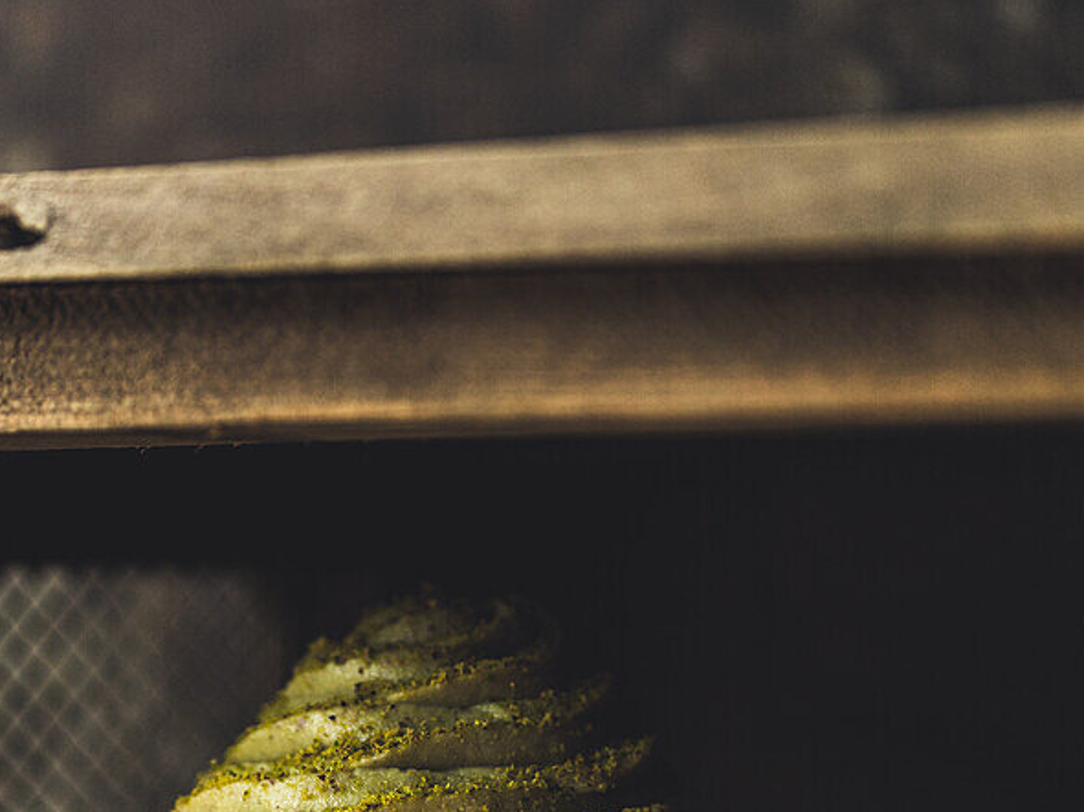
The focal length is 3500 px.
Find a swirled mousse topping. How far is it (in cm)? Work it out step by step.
Location: (430, 761)
Endpoints: (180, 798), (648, 754)
Span in the image = sqrt((648 - 180)**2 + (798 - 754)**2) = 470 px
Real span ~ 8.0 cm
Distance from the camera = focal length * real span / span in the image = 3500 * 8.0 / 470 = 59.6 cm
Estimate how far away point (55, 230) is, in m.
0.51
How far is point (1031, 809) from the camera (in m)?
0.67
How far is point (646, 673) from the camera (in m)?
0.71
